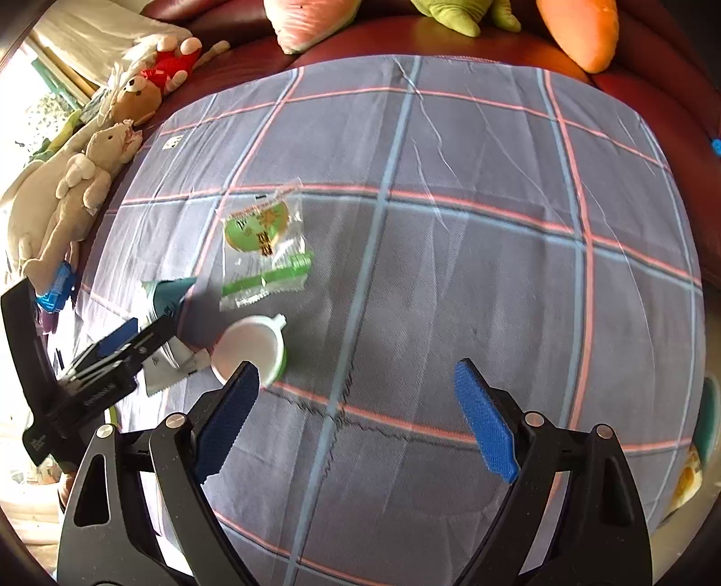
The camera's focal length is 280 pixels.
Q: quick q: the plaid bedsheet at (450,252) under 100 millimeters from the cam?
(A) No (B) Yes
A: (A) No
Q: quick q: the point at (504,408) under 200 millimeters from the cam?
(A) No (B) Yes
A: (B) Yes
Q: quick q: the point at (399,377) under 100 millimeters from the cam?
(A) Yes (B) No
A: (B) No
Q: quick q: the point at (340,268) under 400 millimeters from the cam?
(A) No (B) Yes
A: (B) Yes
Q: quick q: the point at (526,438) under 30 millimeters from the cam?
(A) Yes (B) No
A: (B) No
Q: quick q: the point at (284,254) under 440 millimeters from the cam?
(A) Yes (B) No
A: (A) Yes
